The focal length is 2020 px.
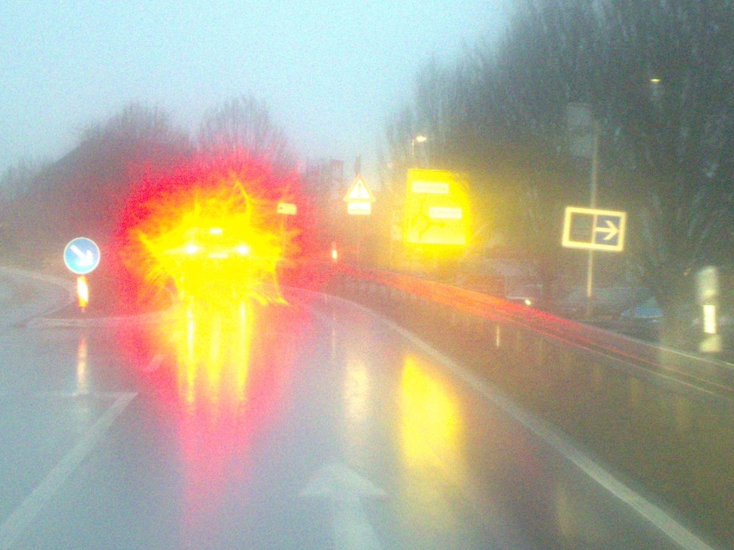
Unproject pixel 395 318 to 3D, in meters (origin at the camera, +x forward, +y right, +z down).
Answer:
(46.59, 0.67, 1.00)

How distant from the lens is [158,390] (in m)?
33.4

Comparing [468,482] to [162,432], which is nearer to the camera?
[162,432]

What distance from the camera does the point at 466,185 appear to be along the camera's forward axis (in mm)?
46587

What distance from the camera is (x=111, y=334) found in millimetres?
33281

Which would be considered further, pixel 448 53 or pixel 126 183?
pixel 448 53

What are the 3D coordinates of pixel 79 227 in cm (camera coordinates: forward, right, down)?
(3324, -475, -78)

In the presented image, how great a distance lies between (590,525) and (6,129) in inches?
521

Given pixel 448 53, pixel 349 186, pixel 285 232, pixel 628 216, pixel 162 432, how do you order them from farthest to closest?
pixel 285 232 → pixel 349 186 → pixel 448 53 → pixel 162 432 → pixel 628 216

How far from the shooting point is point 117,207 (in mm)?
33331

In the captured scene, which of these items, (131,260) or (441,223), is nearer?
(131,260)

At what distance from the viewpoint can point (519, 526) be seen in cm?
4626

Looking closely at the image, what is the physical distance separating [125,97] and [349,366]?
2142 cm

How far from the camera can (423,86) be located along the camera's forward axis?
46.4 m

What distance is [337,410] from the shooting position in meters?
53.6

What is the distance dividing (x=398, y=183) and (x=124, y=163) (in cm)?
2096

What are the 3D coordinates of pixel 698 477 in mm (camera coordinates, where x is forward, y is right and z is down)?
(13204, 2166, 1312)

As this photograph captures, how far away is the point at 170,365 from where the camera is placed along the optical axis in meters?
33.4

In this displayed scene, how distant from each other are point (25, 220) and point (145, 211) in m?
5.60

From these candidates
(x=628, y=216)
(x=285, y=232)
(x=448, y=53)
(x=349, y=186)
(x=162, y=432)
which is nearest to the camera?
(x=628, y=216)

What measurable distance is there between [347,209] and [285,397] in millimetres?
12160

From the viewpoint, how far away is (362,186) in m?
53.6

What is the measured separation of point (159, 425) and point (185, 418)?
44 centimetres
